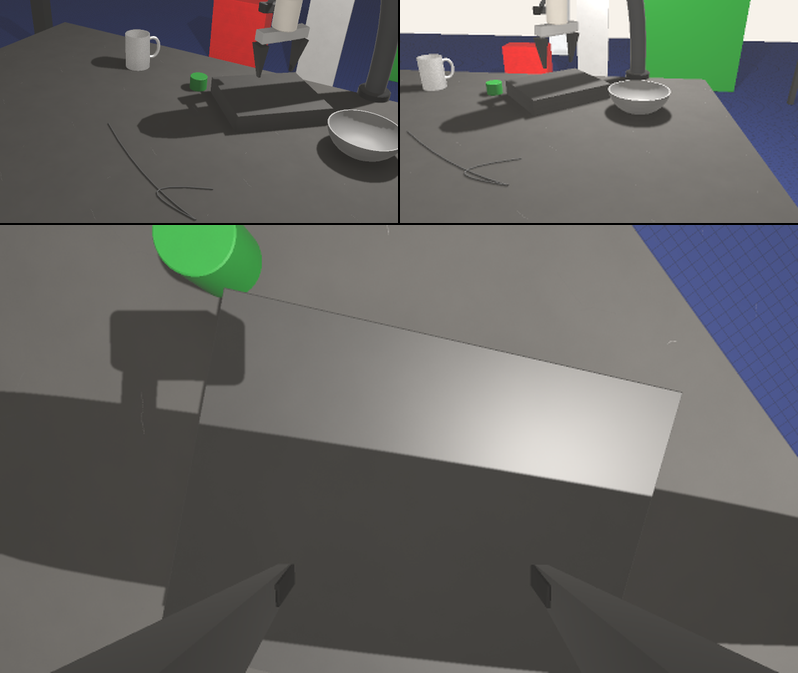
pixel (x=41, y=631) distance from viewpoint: 25.7 centimetres
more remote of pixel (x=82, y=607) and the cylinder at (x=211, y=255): Pixel (x=82, y=607)
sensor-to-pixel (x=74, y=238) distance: 23.7 centimetres
